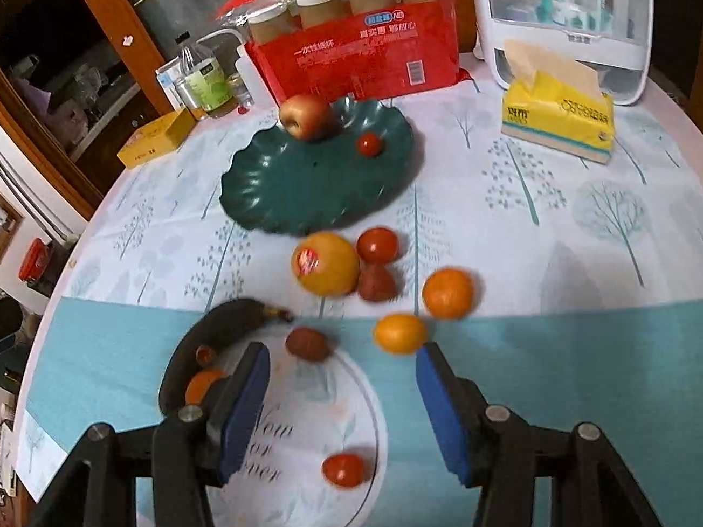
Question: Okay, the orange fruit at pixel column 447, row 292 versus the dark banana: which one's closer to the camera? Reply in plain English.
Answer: the orange fruit

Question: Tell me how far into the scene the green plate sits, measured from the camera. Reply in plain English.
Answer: About 0.389 m.

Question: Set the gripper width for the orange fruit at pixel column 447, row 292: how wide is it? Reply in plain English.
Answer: Probably around 0.038 m.

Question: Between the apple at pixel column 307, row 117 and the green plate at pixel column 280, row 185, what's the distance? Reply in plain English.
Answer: About 0.093 m, straight-line.

